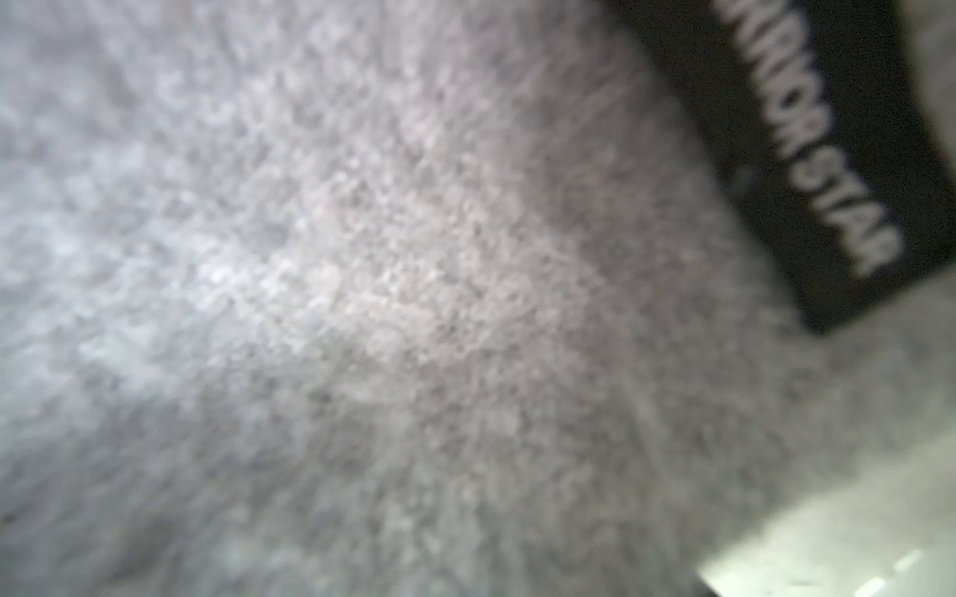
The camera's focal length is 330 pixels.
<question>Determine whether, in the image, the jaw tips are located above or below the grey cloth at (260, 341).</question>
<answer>In the image, the jaw tips are below the grey cloth at (260, 341).</answer>
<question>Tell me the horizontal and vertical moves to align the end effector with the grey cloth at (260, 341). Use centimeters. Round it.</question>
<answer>Shift it 5 cm left and 5 cm up.</answer>
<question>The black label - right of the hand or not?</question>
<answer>yes</answer>
